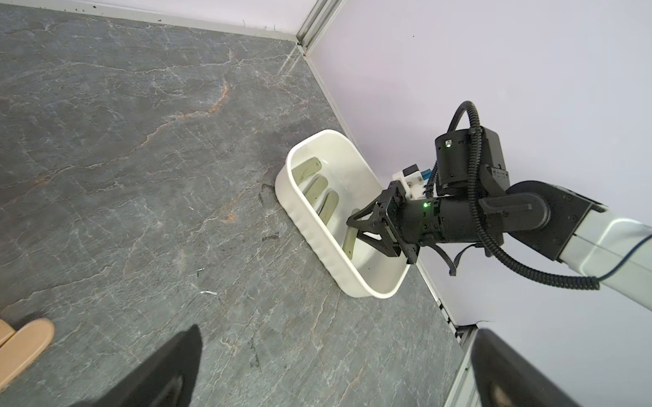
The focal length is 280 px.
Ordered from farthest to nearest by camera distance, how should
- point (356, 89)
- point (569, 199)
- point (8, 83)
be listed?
point (356, 89), point (8, 83), point (569, 199)

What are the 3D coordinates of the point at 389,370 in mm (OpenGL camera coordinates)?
(95, -233, -428)

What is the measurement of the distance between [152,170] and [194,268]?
121 mm

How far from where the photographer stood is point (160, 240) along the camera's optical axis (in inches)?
12.20

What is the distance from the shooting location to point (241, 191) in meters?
0.391

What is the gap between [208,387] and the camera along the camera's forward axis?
0.288 m

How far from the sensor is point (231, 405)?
0.965 ft

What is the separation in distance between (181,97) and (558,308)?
708mm

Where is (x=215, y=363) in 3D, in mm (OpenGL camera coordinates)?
(-115, -156, -299)

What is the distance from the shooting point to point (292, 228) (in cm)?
41.9

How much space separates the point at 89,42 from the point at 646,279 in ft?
1.959

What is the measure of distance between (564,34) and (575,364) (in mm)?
533

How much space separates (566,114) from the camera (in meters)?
0.421

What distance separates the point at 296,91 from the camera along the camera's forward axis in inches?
21.53

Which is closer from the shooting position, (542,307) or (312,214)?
(312,214)

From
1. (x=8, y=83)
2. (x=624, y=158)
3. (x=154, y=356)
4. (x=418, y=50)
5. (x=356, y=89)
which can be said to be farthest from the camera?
(x=356, y=89)

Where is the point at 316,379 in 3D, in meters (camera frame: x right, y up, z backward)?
(-0.011, -0.205, -0.357)

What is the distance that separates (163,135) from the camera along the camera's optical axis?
35.4 cm

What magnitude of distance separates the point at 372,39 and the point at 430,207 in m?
0.411

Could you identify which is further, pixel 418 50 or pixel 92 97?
pixel 418 50

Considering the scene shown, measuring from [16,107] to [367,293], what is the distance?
435mm

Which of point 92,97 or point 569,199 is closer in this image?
point 569,199

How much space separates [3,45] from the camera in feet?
0.945
